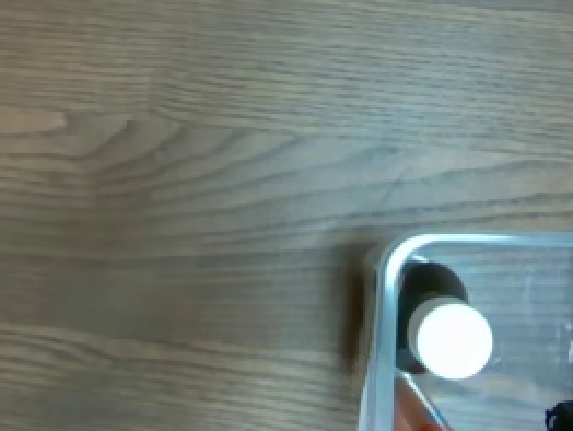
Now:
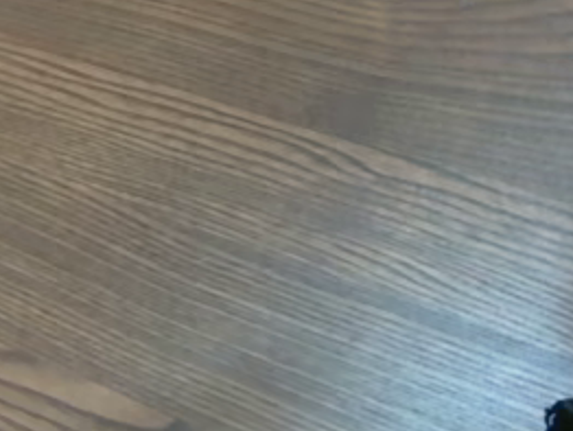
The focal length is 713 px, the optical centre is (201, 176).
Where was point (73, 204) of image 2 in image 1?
out of view
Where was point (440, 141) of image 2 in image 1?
[162, 314]
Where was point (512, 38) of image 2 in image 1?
[210, 194]
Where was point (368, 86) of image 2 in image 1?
[89, 271]
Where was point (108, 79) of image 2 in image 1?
out of view
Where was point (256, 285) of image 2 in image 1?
out of view
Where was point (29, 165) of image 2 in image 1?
out of view
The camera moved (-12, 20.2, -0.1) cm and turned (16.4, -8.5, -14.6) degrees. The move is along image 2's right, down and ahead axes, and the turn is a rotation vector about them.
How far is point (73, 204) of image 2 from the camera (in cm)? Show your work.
Same point in image 1: out of view, so can't triangulate
Depth by eye ≈ 37.9 cm
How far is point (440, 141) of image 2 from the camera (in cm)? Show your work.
Same point in image 1: (162, 314)
Lens distortion: small
Corrected for the turn = (162, 314) rotated by (-16.4, 8.5, 14.6) degrees = (204, 540)
Parallax in y = 540 - 141 = 399 px
Pixels from centre = 540 - 176 = 364 px
Depth = (focal length · move down - pixels from centre · move ahead) / parallax = (713 · 20.2 - 364 · (-0.1)) / 399 = (14402.6 - (-36.4)) / 399 = 14439 / 399 = 36.2 cm
